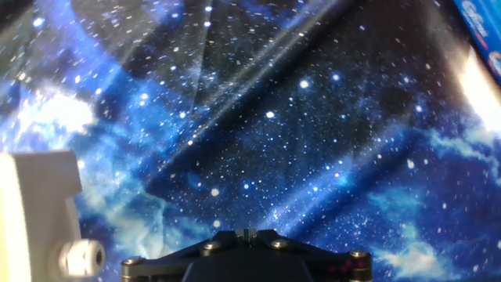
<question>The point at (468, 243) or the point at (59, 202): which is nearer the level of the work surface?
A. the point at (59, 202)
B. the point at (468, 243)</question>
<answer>B</answer>
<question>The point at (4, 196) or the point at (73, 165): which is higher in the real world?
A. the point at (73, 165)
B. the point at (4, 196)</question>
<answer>B</answer>
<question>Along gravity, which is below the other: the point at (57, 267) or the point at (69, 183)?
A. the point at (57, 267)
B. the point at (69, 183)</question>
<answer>B</answer>
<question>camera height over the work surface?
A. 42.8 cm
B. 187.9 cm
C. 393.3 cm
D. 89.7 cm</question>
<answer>A</answer>
